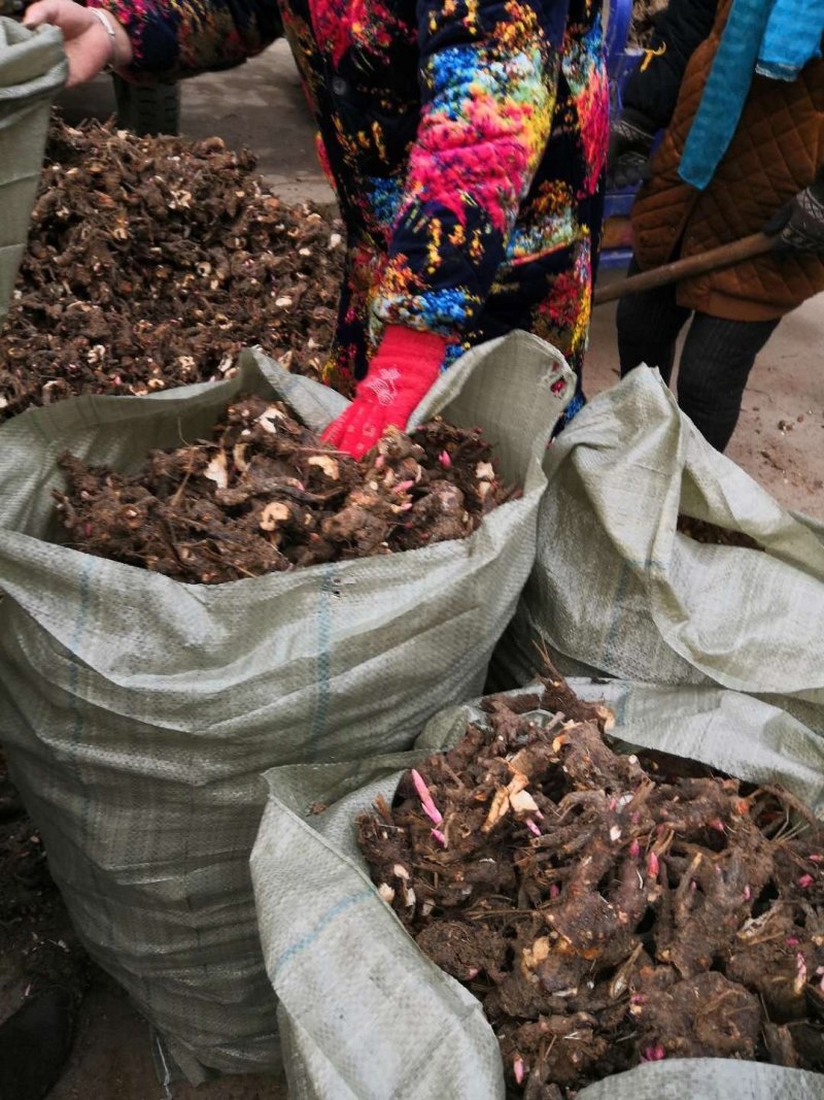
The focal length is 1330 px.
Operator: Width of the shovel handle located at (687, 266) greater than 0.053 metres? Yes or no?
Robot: No.
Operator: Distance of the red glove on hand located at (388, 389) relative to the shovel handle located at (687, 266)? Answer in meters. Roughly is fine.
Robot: 1.1 metres.
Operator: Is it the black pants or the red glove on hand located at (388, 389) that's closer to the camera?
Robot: The red glove on hand.
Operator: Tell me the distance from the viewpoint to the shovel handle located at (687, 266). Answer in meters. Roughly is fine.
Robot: 2.4 metres.
